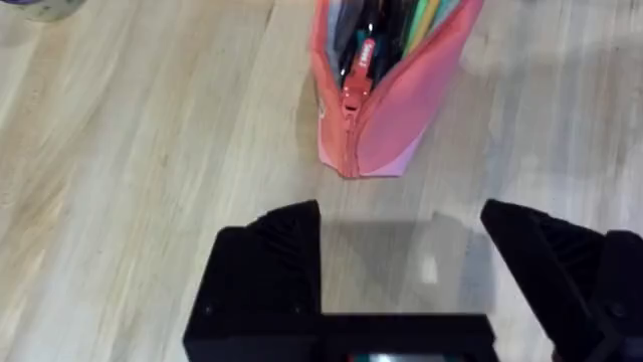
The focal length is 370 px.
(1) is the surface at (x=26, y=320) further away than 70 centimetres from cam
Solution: no
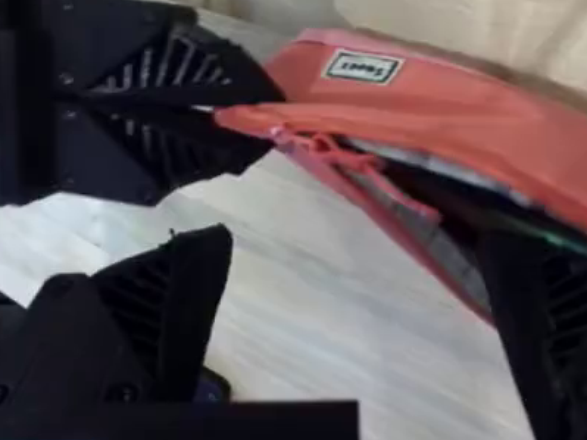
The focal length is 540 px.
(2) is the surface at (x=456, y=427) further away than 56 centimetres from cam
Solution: no
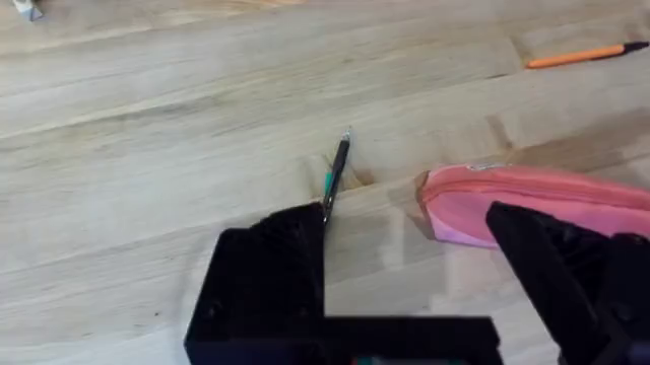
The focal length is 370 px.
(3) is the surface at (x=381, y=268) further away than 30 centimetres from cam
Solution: yes
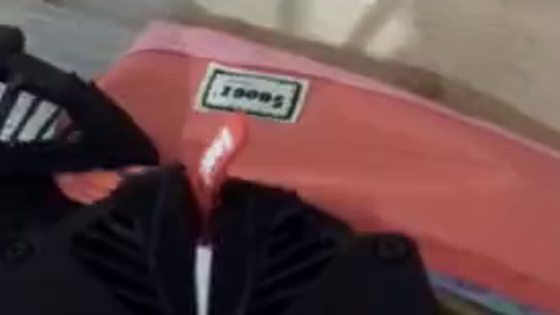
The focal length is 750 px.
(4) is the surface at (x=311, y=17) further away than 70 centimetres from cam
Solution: no
